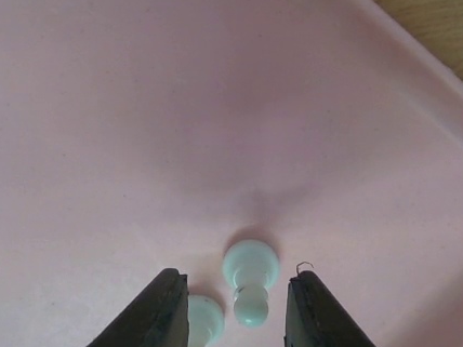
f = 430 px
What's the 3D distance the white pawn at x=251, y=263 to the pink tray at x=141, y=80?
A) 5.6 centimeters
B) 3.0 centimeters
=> A
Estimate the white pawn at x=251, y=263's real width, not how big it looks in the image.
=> 1.2 centimeters
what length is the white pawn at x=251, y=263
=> 2.3 centimeters
